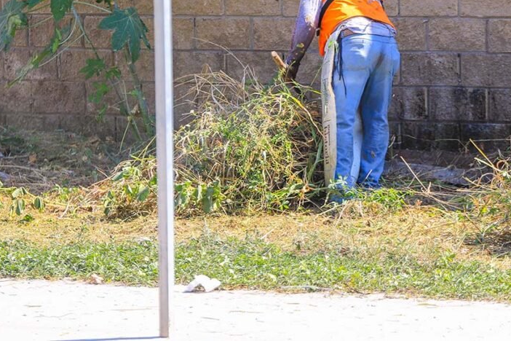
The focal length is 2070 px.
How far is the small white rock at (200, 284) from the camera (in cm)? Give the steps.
Opposite edges: (186, 285), (220, 285)
Physical size: about 16.6 cm
Size in the image = 220 - 186 = 34 px
Depth = focal length * physical size / size in the image = 2070 * 16.6 / 34 = 1010.6 cm
